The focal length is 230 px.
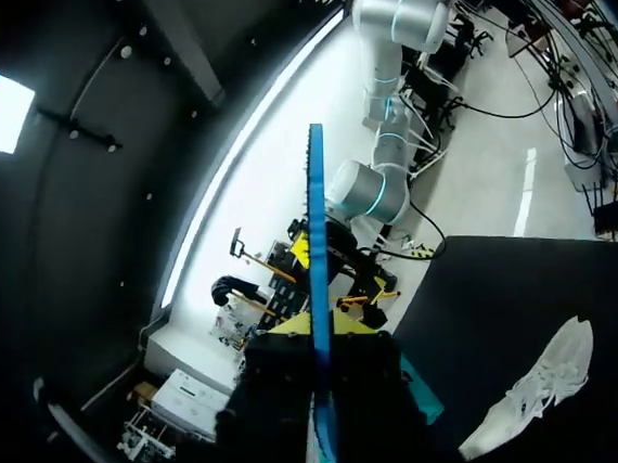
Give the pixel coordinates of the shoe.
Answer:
[531, 390]

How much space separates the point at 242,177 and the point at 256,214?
0.59 meters

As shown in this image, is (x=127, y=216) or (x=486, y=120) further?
(x=127, y=216)

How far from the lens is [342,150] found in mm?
3146

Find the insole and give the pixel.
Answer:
(316,214)

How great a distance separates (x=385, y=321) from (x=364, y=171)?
211.7 centimetres

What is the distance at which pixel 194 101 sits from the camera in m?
2.58

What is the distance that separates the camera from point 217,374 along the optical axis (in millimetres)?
2798

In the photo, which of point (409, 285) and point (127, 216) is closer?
point (409, 285)

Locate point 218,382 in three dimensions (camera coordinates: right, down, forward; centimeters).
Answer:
(-136.4, 222.0, 264.4)

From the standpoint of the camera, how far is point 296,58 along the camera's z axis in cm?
275.5

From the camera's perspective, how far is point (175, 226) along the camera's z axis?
9.521 ft

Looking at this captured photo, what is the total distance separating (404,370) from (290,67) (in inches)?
144.14

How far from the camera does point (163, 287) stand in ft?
9.27

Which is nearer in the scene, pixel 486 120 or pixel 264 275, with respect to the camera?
pixel 486 120

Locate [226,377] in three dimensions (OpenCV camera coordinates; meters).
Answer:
(-1.306, 2.254, 2.833)

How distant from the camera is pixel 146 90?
1723mm

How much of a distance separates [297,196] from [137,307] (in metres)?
3.33

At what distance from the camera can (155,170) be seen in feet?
8.60
